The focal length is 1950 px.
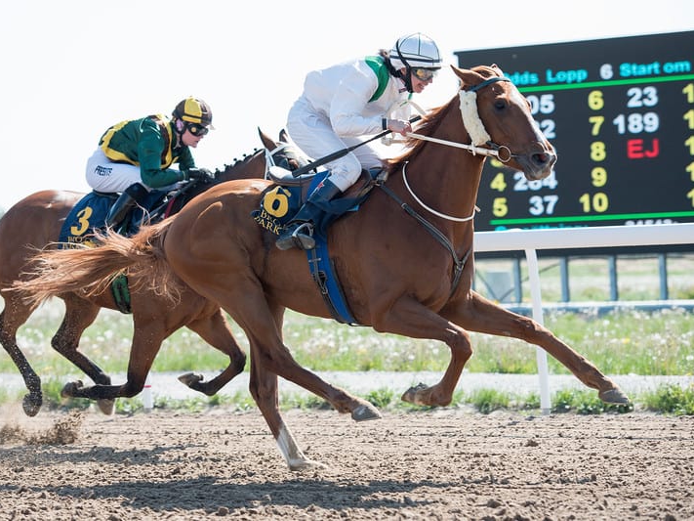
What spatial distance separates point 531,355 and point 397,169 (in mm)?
6705

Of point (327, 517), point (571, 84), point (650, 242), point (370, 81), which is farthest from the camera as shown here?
point (571, 84)

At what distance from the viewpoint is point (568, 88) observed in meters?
17.7

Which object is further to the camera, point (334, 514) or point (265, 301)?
point (265, 301)

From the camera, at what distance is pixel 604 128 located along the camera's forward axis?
57.4 feet

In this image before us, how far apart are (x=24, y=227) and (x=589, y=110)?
233 inches

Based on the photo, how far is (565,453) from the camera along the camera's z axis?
10.3 m

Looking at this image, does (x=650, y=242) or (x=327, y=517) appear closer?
(x=327, y=517)

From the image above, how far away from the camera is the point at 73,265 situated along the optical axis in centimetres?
1127

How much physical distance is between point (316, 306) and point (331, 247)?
0.44m

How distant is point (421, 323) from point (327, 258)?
0.95m

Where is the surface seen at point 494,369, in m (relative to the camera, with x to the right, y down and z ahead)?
(1.24, 0.92, 16.49)

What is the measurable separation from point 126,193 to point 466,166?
12.1ft

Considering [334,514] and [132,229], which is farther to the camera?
[132,229]

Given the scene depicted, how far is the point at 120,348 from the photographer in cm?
2080

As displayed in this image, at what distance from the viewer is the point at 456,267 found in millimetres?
9815

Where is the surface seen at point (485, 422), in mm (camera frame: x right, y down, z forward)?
(903, 1055, 12715)

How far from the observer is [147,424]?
548 inches

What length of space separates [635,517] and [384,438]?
14.9 ft

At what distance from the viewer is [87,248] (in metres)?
11.6

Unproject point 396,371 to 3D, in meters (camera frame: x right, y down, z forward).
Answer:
(0.43, 0.97, 16.99)

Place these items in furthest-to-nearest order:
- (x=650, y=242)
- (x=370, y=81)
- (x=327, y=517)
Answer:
(x=650, y=242) → (x=370, y=81) → (x=327, y=517)

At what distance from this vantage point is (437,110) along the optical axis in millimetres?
10197
